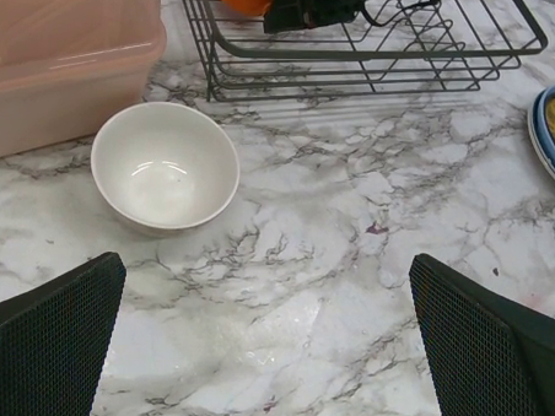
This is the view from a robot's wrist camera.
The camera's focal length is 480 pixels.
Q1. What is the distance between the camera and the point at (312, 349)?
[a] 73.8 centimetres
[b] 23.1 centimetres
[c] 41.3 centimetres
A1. c

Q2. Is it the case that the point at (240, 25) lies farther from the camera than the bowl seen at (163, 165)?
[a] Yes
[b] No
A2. a

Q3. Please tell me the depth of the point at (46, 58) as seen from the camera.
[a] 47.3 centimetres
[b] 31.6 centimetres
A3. b

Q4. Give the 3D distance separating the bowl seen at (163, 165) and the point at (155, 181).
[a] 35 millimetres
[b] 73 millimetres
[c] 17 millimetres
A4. c

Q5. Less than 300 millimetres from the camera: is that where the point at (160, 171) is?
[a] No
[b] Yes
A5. a

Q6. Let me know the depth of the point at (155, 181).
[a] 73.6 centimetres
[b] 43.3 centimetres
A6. b

